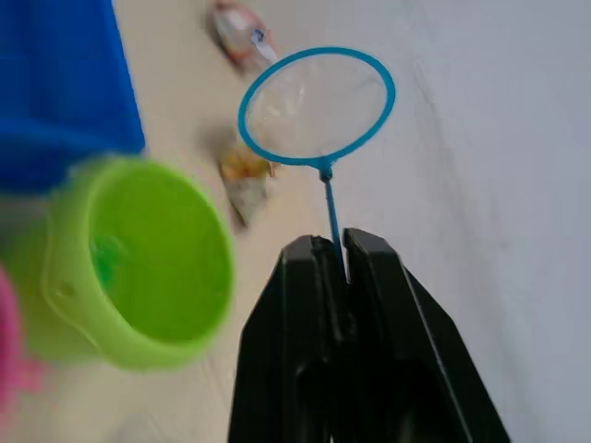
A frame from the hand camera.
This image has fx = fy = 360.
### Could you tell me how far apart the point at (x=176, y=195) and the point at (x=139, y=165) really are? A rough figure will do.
Just about 3cm.

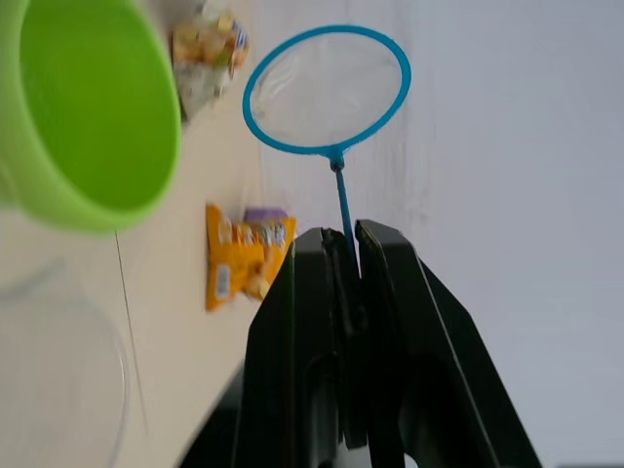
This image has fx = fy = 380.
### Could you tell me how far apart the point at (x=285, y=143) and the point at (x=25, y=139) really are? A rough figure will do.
Just about 10cm.

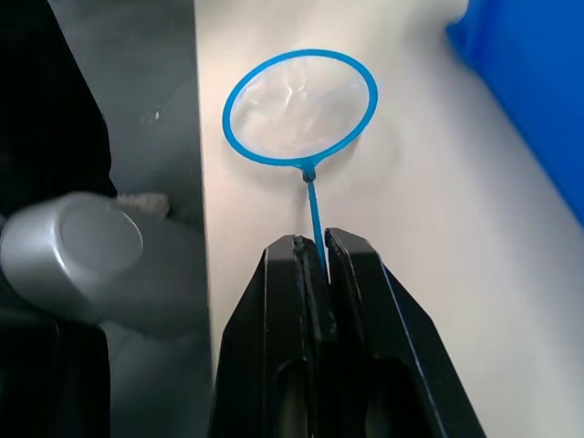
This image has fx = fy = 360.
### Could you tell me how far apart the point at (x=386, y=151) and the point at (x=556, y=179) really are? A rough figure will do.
Just about 7cm.

